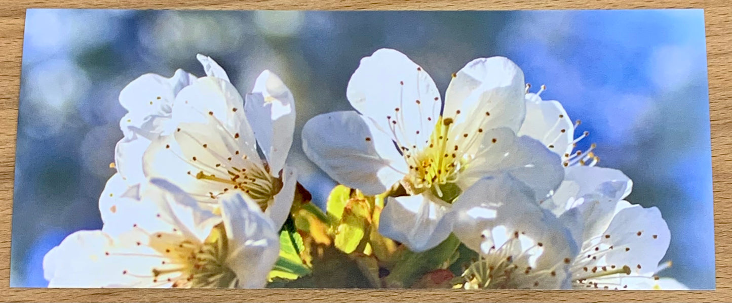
What is the length of the printed photograph at column 363, row 152 at its widest or tallest, whichever is longer (mm)? Number only.
208
